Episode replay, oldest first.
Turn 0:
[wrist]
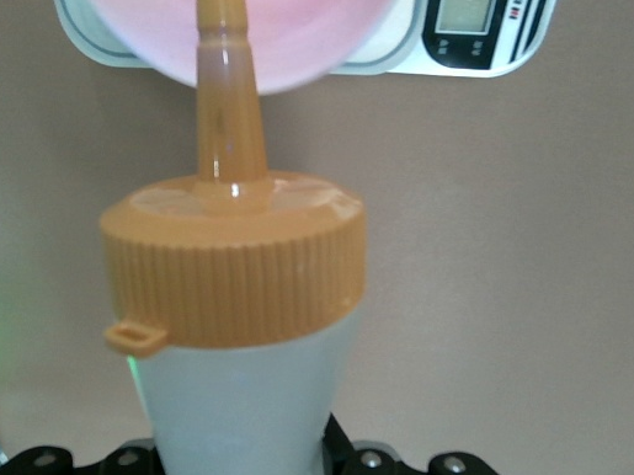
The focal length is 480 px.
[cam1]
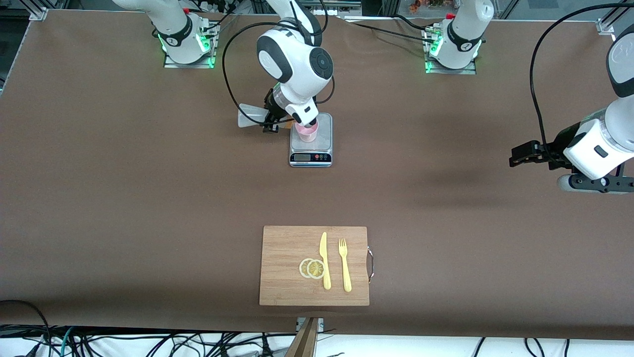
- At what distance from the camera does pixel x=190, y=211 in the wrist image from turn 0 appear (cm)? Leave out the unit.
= 9.6
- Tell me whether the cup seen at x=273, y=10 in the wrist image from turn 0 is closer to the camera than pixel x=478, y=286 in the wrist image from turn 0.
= Yes
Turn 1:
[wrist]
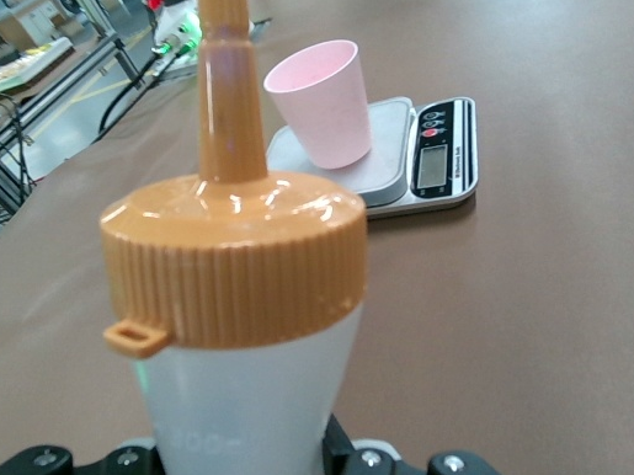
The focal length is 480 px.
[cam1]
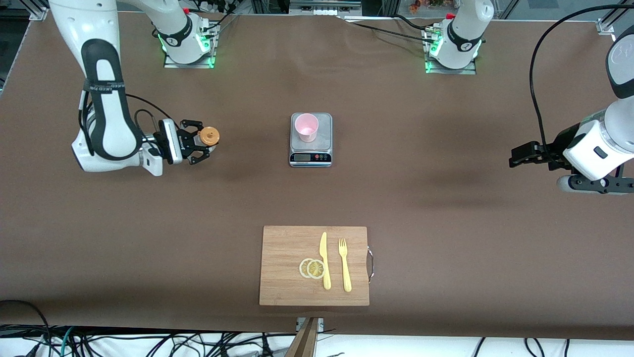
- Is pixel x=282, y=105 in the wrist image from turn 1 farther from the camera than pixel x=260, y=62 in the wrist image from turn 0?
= Yes
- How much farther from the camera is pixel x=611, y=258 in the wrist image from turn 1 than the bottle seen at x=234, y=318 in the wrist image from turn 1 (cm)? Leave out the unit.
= 22.2
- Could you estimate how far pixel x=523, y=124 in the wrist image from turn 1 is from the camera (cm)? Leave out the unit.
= 42.2
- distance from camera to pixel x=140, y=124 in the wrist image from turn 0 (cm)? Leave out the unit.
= 25.5
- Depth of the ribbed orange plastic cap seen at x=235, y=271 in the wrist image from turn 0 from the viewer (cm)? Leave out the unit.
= 8.4
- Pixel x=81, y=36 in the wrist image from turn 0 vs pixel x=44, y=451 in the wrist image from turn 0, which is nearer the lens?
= pixel x=44, y=451 in the wrist image from turn 0
